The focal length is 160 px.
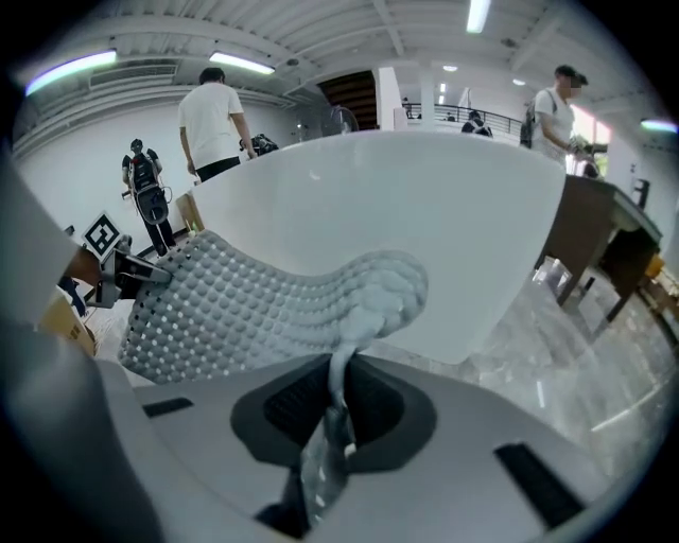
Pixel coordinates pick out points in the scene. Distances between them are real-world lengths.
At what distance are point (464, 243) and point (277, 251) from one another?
20.99 inches

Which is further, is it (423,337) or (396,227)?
(423,337)

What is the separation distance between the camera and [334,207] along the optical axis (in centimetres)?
34.8

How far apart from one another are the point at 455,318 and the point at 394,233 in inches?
10.11

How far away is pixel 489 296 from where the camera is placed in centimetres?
26.8

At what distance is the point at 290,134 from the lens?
332.1cm

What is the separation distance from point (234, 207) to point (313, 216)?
1.278 feet

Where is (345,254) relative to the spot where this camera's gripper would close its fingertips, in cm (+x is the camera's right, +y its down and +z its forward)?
(1.3, -10.2, 29.4)

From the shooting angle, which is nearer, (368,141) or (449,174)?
(449,174)

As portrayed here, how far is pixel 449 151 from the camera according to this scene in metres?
0.19

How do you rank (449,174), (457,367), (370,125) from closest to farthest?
(449,174), (457,367), (370,125)

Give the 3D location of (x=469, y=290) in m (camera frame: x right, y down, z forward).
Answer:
(0.269, 0.036, 0.288)

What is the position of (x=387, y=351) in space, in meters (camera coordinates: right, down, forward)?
(0.144, 0.253, 0.477)

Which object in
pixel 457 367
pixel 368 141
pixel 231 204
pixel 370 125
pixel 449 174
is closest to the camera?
pixel 449 174

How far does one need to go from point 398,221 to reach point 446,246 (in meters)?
0.10

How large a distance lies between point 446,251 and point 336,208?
0.25 metres

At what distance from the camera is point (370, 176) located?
10.98 inches

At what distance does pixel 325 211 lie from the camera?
0.37 meters

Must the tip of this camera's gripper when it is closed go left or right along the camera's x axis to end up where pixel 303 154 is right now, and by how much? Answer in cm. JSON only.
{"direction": "left", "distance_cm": 8.3}

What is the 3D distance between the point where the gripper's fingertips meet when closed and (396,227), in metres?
0.27

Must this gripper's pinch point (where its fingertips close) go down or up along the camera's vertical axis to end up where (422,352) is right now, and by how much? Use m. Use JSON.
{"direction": "down", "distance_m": 0.198}

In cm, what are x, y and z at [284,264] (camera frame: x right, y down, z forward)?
(-20.6, -3.1, 54.8)

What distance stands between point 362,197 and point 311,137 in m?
5.28

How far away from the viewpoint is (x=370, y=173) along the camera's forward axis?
0.28 m

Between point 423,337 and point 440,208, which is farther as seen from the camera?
point 423,337

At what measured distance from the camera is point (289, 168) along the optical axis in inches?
13.75

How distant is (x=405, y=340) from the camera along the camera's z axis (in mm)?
455
